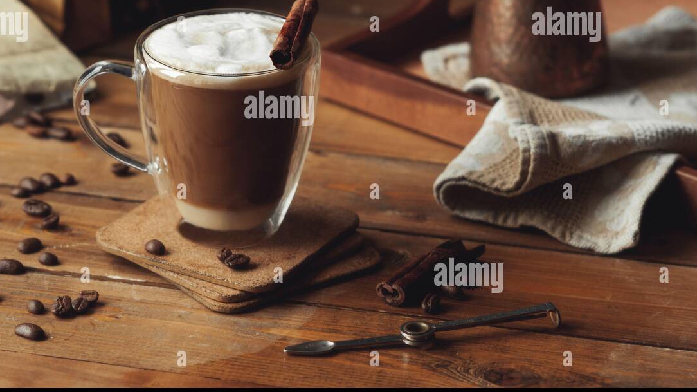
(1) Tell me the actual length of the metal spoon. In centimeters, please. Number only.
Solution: 12.0
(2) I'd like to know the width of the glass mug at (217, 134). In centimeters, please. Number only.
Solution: 10.9
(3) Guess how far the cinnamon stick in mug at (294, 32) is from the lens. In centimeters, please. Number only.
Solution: 66.2
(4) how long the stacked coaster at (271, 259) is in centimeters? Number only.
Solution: 13.2
